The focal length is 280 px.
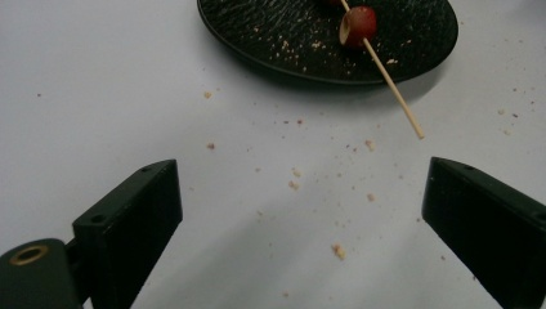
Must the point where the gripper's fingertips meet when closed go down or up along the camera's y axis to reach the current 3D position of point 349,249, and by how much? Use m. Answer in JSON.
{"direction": "down", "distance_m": 0.040}

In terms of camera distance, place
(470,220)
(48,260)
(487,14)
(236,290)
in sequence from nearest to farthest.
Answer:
1. (48,260)
2. (470,220)
3. (236,290)
4. (487,14)

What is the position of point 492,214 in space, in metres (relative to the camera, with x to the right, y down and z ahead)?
(0.054, 0.015, 0.069)

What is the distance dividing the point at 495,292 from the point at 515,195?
0.082 ft

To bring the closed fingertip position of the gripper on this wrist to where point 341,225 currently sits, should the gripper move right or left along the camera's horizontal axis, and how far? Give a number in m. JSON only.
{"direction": "right", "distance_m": 0.026}

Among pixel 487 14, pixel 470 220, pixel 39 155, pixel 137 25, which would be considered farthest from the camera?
pixel 487 14

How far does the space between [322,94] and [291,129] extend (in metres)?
0.04

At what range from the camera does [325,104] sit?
0.19m

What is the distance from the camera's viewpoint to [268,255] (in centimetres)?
13.6

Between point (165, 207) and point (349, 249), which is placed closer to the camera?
point (165, 207)

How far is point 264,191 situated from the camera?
155 mm

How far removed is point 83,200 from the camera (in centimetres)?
14.5

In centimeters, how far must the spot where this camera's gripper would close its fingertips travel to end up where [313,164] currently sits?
5.5

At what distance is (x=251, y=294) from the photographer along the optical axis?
12.6 centimetres

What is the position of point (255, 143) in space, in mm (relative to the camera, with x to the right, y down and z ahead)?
(-11, -7, 171)

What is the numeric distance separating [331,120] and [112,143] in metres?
0.14

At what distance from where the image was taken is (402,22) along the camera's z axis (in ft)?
0.76

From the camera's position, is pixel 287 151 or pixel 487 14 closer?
pixel 287 151

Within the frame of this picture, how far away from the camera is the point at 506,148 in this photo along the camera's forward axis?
0.18 m

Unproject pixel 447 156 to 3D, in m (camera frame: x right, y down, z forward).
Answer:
(0.110, 0.001, 0.175)

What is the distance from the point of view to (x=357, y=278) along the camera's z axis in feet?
0.43

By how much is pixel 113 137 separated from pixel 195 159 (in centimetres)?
5.2

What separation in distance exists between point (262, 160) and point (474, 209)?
110mm

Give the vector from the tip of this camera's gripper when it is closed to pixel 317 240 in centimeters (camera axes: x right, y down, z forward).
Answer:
(1.3, 3.6, 2.8)

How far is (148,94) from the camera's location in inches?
7.37

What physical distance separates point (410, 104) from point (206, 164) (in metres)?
0.15

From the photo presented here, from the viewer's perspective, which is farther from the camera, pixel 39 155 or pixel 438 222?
pixel 39 155
